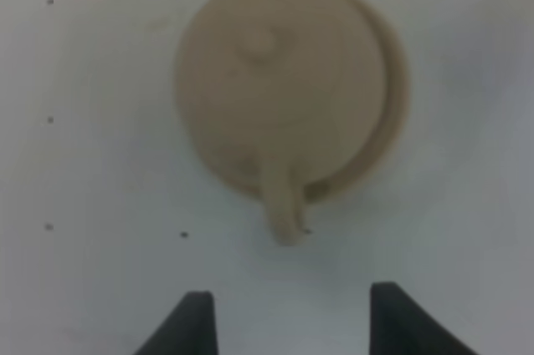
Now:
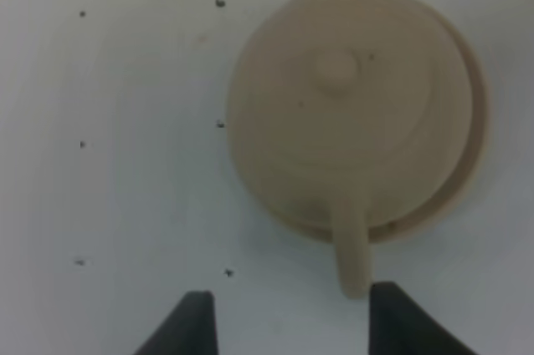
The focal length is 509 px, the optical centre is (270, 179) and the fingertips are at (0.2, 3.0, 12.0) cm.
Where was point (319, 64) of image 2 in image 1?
[249, 39]
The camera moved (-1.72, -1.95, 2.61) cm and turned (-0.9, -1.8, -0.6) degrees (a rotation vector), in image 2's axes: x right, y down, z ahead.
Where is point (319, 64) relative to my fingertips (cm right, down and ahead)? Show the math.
Match in image 1: (249, 39)
Lens distortion: small
Corrected for the turn = (249, 39) rotated by (0.9, 1.8, 0.6) degrees = (266, 30)
Disparity in x = 266 - 319 = -53 px
Pixels from centre = 266 - 270 = -4 px
Depth = (focal length · move right - pixels from centre · move ahead) / disparity = (509 · (-1.72) - (-4) · 2.61) / (-53) = (-875.48 - (-10.44)) / (-53) = -865.04 / (-53) = 16.3 cm
Right of the camera = (x - centre x) · depth / focal length = (319 - 270) · 16.3 / 509 = 1.6 cm
Down from the camera = (y - centre y) · depth / focal length = (64 - 179) · 16.3 / 509 = -3.7 cm
Offset = (right, down, depth) - fingertips = (1.6, -3.7, 16.3) - (0.2, 3.0, 12.0) = (1.4, -6.7, 4.3) cm
If I closed now, would that point be between the fingertips? no
